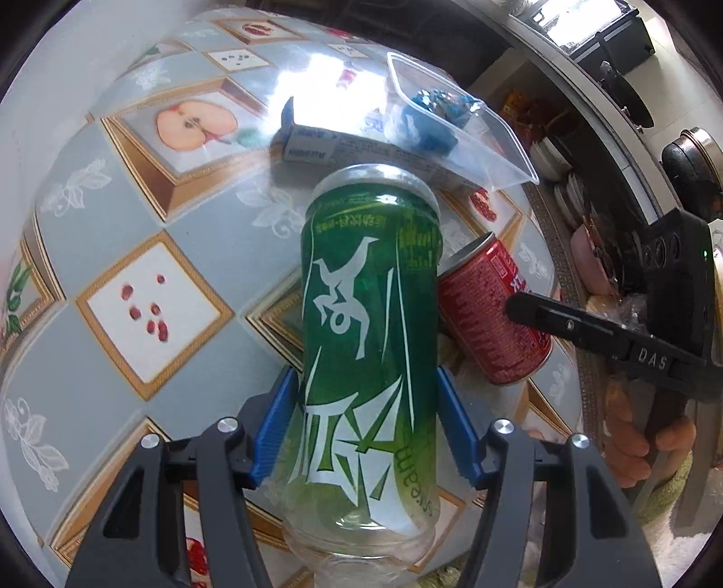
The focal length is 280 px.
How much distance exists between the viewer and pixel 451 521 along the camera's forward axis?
0.153m

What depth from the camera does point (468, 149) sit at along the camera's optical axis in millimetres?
182

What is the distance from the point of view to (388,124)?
194 mm

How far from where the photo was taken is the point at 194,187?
0.465 feet

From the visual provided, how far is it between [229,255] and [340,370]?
0.099 metres

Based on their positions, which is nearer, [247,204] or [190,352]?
[190,352]

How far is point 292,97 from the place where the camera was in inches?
6.39

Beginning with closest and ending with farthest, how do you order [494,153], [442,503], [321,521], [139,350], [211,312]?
[321,521], [139,350], [211,312], [442,503], [494,153]

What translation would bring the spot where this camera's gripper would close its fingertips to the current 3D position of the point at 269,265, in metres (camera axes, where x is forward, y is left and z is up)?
(0.024, 0.053, 0.058)

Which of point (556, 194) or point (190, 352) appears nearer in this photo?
point (190, 352)

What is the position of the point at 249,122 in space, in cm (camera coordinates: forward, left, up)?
(17.8, 9.1, 14.8)

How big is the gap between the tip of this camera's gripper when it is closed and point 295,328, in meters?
0.047

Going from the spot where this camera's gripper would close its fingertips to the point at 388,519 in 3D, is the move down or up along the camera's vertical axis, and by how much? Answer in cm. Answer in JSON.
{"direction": "down", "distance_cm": 3.4}

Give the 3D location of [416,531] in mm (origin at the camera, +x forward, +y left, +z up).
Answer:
(70, -19, -77)

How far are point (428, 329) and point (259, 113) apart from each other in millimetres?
222

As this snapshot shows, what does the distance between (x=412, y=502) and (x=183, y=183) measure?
203 millimetres

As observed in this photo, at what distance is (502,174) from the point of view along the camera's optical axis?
20.3cm

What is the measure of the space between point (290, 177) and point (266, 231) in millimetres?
51

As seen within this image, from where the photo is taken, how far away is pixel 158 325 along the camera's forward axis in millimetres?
112

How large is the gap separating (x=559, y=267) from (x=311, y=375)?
33.85 inches

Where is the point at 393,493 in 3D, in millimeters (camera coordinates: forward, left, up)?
(76, -11, -62)

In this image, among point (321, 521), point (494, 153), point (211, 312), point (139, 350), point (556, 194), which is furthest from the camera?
point (556, 194)

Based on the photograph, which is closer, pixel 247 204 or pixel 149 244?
pixel 149 244

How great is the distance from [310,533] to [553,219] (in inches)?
37.34

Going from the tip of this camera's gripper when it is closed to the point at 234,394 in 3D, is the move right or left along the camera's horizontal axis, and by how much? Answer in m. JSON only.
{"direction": "left", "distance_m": 0.063}

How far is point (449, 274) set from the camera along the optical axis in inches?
6.04

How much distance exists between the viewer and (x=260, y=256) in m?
0.153
